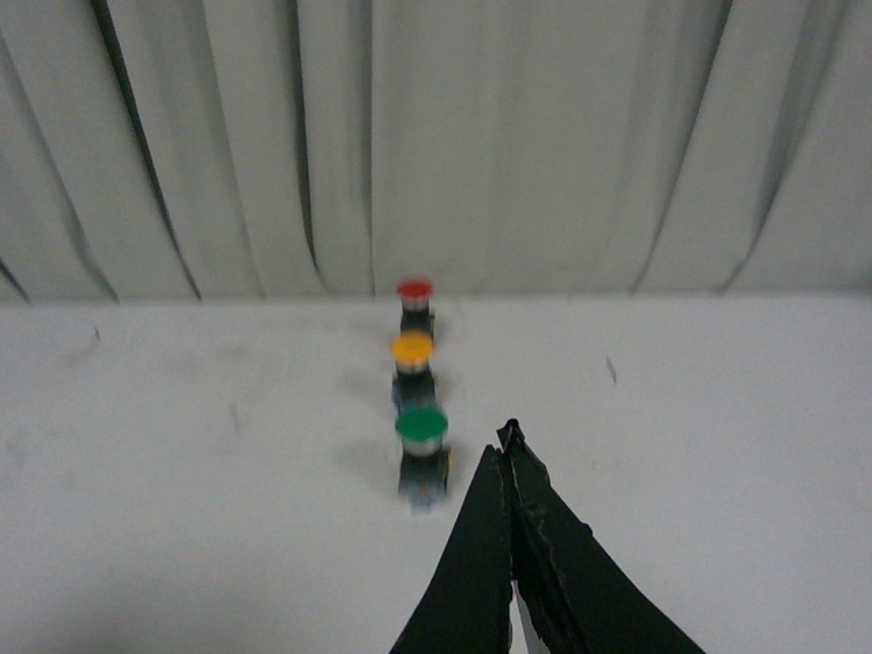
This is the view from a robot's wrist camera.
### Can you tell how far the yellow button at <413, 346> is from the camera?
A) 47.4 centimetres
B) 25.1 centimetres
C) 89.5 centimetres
A) 47.4 centimetres

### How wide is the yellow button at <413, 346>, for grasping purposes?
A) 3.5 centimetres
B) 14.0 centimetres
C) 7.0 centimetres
A) 3.5 centimetres

